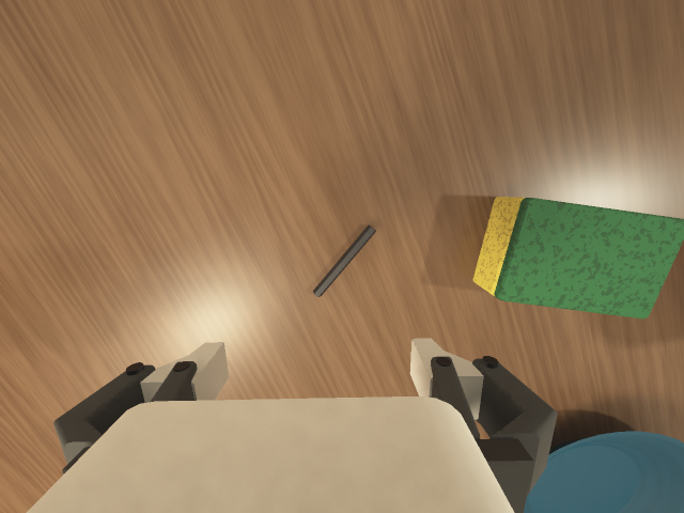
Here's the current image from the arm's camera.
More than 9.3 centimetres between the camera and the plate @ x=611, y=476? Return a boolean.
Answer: True
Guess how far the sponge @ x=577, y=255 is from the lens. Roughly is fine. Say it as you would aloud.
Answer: Fourteen centimetres
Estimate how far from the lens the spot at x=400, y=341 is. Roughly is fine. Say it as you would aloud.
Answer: Nineteen centimetres
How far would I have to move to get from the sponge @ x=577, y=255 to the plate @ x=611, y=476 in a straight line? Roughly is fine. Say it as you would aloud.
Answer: Twenty-two centimetres
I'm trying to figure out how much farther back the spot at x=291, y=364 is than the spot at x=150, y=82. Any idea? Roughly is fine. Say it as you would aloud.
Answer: Five centimetres
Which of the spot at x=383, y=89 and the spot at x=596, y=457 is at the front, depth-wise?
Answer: The spot at x=383, y=89
